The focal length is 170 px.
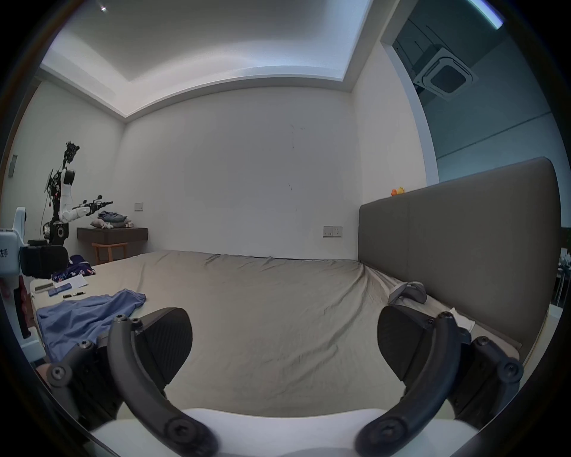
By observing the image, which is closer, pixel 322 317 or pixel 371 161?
pixel 322 317

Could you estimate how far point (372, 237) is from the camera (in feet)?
3.722

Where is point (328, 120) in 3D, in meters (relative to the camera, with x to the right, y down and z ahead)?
(0.428, -1.084, 1.437)

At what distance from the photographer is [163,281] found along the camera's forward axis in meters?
0.710

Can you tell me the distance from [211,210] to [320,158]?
3.683ft

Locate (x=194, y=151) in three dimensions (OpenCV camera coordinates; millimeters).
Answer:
(-945, -799, 1467)

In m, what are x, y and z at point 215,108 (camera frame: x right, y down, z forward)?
(-0.777, -1.334, 1.454)

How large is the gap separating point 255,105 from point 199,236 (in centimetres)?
146.6

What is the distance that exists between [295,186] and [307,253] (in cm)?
60.4

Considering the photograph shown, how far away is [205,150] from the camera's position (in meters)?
1.465

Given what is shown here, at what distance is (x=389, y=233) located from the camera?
35.52 inches

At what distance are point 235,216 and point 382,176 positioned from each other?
126.0cm

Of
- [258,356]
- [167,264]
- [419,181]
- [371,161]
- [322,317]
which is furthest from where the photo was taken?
[371,161]

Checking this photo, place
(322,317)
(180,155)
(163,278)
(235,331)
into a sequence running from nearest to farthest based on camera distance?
(235,331) → (322,317) → (163,278) → (180,155)

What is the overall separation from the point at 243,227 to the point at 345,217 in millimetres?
921

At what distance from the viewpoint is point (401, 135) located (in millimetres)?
769

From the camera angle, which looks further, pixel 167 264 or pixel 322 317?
pixel 167 264

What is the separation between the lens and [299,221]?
1.466 metres

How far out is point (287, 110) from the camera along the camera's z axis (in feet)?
4.740

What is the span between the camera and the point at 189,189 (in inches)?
58.20

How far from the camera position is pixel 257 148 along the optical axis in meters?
1.459

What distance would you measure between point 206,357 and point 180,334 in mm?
352

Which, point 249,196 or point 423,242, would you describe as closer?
point 423,242
